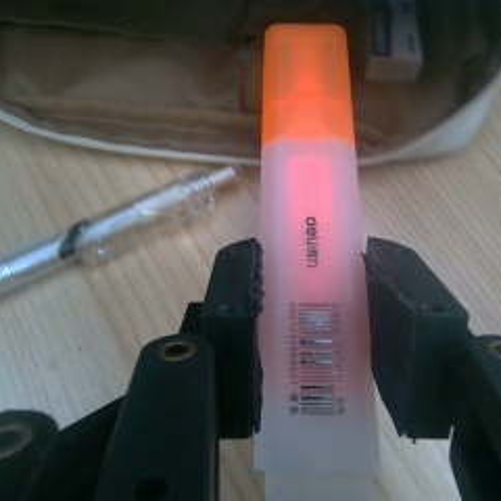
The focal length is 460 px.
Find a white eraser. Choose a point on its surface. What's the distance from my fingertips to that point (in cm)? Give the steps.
Where the fingertips would meet: pixel (308, 276), depth ≈ 11.2 cm
White eraser: pixel (395, 49), depth ≈ 15.4 cm
Forward = object depth - fingertip depth = 15.4 - 11.2 = 4.2 cm
Right of the fingertips ≈ 3.3 cm
Down from the fingertips ≈ -7.5 cm
Straight-line distance = √(forward² + right² + down²) = √(4.2² + 3.3² + (-7.5)²) = 9.2 cm
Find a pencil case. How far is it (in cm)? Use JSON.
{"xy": [145, 94], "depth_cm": 17.0}
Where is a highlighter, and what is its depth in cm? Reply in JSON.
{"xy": [307, 251], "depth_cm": 8.5}
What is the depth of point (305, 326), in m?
0.08
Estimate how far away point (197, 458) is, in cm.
5.0
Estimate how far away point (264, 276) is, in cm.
8.5
